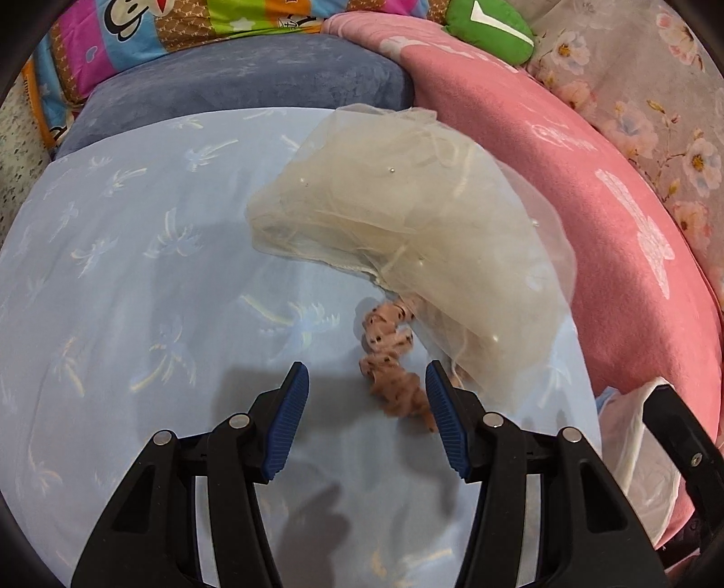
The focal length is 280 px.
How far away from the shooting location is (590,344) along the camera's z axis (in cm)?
29.5

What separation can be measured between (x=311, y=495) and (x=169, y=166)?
0.27 meters

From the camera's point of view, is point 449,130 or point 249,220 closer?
point 449,130

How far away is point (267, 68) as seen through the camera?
1.123 ft

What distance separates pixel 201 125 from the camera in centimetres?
21.1

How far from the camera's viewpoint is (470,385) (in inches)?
5.67

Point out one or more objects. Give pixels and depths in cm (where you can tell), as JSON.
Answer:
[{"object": "cream mesh cloth", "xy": [407, 217]}, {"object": "pink scrunchie", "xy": [392, 358], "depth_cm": 13.5}, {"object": "pale blue sheet", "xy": [136, 272], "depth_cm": 13.5}]

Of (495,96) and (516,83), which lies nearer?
(495,96)

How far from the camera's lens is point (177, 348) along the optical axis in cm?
12.4

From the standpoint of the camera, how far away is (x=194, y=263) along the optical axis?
148 millimetres

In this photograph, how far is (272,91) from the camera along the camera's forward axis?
0.35m

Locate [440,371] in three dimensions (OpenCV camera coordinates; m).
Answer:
(0.029, 0.031, 0.107)

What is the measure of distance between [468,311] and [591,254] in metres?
0.29

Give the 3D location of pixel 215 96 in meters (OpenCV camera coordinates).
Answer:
(-0.239, -0.312, 0.302)

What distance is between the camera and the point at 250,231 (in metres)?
0.17

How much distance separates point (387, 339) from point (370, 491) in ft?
0.26

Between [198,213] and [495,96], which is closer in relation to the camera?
[198,213]

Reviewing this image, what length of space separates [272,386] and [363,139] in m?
0.13
